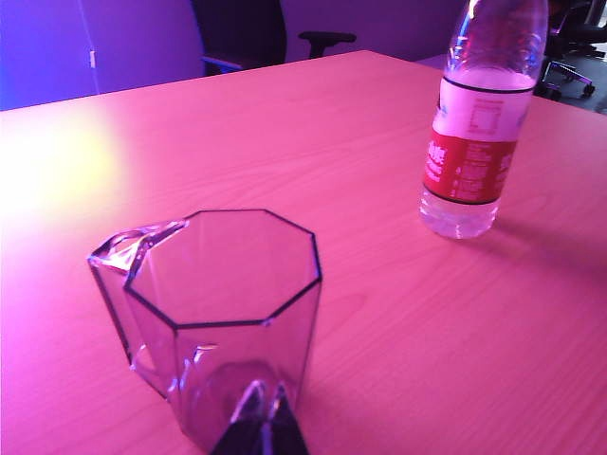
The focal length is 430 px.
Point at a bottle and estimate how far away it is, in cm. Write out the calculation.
Location: (498, 42)
Edge pixels: (438, 104), (520, 124)
Size in the image = sqrt((520 - 438)**2 + (124 - 104)**2) = 84 px
Physical size ~ 5.9 cm
Depth = focal length * physical size / size in the image = 430 * 5.9 / 84 = 30.2 cm
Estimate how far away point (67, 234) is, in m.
0.367
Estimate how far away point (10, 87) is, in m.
1.555
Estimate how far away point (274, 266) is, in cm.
21.9
